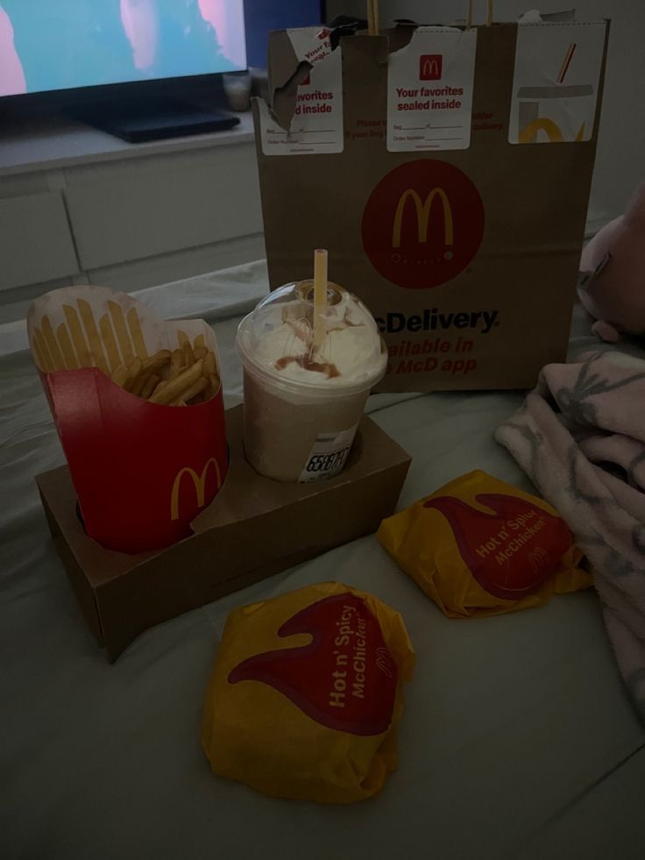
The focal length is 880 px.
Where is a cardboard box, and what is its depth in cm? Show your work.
Pixel: (223, 535)
Endpoints: (73, 585), (407, 472)
Span in the image = √((407 − 73)² + (585 − 472)²) = 353 px
True span ≈ 22.7 cm
Depth = focal length × true span / span in the image = 880 × 22.7 / 353 = 56.6 cm
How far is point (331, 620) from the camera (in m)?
0.511
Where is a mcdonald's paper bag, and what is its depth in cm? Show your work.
Pixel: (438, 187)
Endpoints: (370, 37), (525, 387)
Span in the image = √((525 − 370)² + (387 − 37)²) = 383 px
True span ≈ 29.1 cm
Depth = focal length × true span / span in the image = 880 × 29.1 / 383 = 66.9 cm
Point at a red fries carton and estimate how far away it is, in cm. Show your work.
Pixel: (124, 426)
Endpoints: (82, 287), (172, 542)
Span in the image = √((172 − 82)² + (542 − 287)²) = 270 px
True span ≈ 16.2 cm
Depth = focal length × true span / span in the image = 880 × 16.2 / 270 = 52.8 cm
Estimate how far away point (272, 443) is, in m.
0.576
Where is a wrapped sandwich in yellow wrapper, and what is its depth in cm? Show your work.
Pixel: (308, 694)
Endpoints: (258, 789), (365, 593)
Span in the image = √((365 − 258)² + (789 − 593)²) = 223 px
True span ≈ 12.2 cm
Depth = focal length × true span / span in the image = 880 × 12.2 / 223 = 48.1 cm
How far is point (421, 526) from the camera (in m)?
0.576
